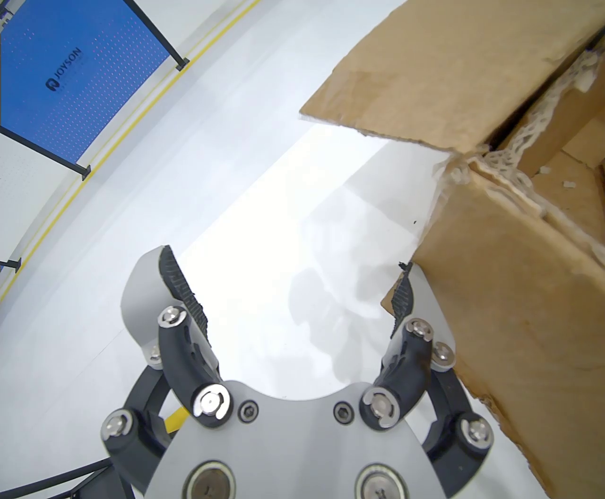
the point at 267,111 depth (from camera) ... 54.2 inches
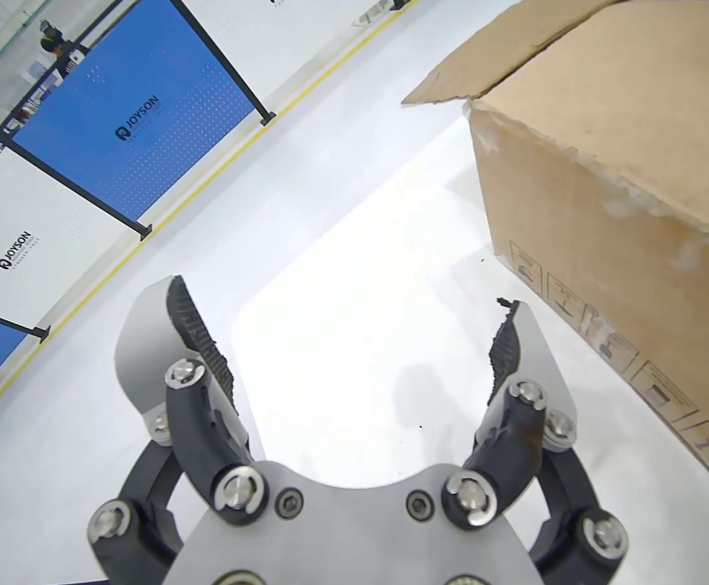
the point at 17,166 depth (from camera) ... 75.3 inches
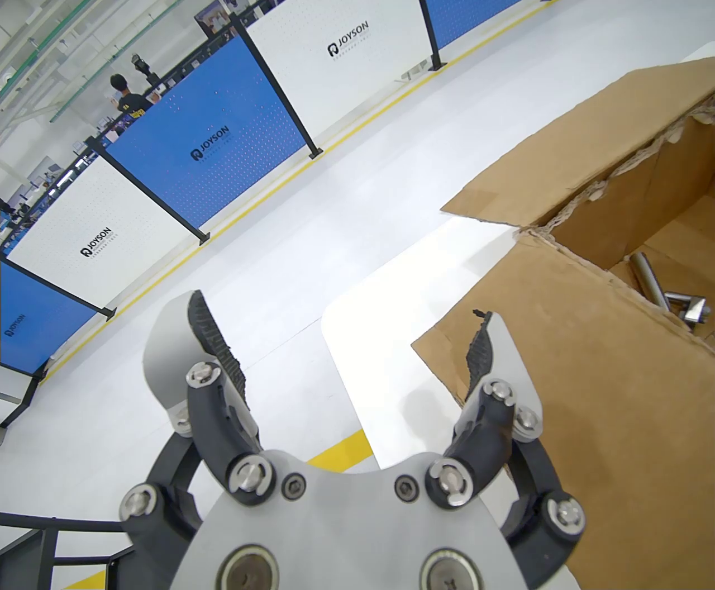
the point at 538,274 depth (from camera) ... 5.6 inches
